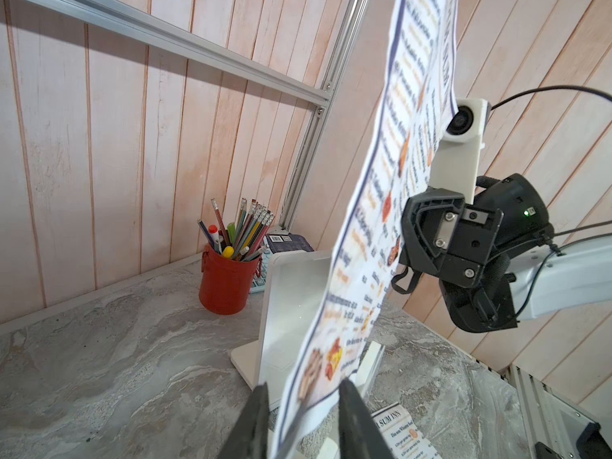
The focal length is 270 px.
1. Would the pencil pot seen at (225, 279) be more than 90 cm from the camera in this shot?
No
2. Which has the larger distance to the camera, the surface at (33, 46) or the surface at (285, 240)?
The surface at (285, 240)
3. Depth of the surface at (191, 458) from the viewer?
Roughly 30.3 cm
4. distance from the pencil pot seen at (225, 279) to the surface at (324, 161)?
Roughly 49.9 cm
